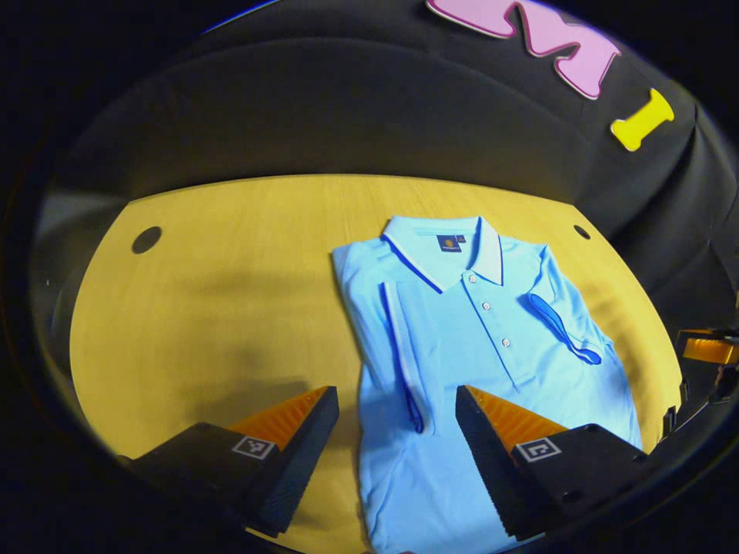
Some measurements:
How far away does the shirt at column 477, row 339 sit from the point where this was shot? 21.3 centimeters
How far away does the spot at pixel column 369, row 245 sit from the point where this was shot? 27.4 centimeters
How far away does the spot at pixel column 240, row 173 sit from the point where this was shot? 31.4 centimeters
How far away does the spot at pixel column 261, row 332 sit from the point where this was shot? 19.7 centimeters
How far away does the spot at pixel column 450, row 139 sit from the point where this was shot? 30.0 centimeters
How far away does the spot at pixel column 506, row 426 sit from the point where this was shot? 7.6 centimeters
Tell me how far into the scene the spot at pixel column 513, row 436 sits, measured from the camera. 6.7 centimeters
